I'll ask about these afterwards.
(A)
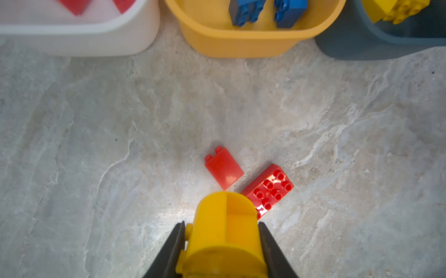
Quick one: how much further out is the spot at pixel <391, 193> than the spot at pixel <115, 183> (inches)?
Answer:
1.6 inches.
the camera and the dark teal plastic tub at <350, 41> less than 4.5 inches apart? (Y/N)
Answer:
N.
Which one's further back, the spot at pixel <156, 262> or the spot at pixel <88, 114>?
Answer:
The spot at pixel <88, 114>.
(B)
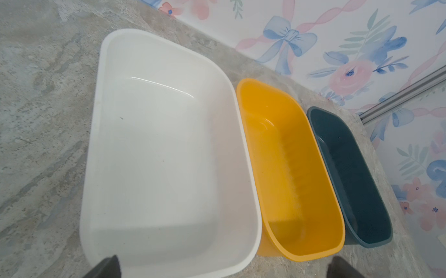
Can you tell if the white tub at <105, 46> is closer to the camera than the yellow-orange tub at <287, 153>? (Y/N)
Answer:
Y.
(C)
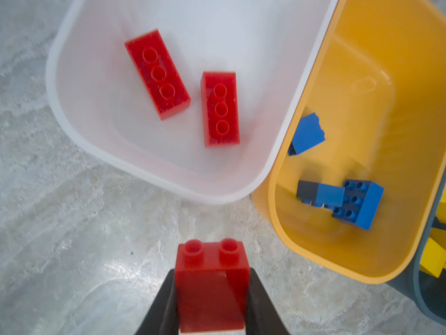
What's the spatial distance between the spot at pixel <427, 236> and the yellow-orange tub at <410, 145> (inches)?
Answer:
3.6 inches.
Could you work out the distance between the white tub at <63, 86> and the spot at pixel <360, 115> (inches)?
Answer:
12.1 inches.
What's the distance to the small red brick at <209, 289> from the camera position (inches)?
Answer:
3.1 inches.
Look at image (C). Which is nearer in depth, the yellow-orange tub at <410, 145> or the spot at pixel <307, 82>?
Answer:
The spot at pixel <307, 82>.
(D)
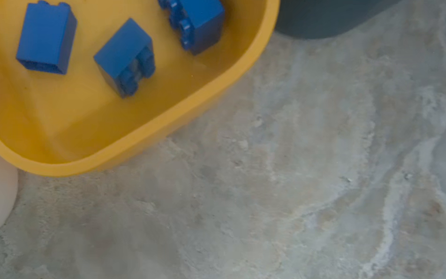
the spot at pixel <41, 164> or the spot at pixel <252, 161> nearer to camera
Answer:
The spot at pixel <41, 164>.
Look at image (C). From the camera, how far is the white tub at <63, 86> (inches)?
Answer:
4.5 inches.
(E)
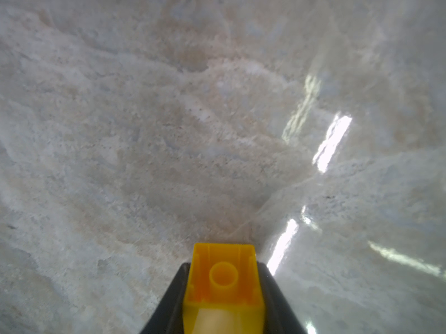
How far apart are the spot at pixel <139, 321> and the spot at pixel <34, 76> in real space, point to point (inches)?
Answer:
6.4 inches.
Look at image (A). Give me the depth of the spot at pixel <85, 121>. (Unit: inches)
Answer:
7.0 inches.
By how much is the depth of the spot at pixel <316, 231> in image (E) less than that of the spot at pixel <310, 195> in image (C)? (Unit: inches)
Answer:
4.4 inches.
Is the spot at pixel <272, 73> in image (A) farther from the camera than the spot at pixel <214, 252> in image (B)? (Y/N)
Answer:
N.
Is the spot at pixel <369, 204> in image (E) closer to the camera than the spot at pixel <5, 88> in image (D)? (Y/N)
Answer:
Y.
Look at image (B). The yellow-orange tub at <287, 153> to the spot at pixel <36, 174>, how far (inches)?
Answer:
14.0 inches.
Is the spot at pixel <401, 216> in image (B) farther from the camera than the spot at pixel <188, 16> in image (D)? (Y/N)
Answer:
Y.
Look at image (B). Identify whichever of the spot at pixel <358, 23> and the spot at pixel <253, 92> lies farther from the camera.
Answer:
The spot at pixel <358, 23>.
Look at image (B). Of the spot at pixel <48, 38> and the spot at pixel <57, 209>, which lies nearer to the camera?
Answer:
The spot at pixel <57, 209>.
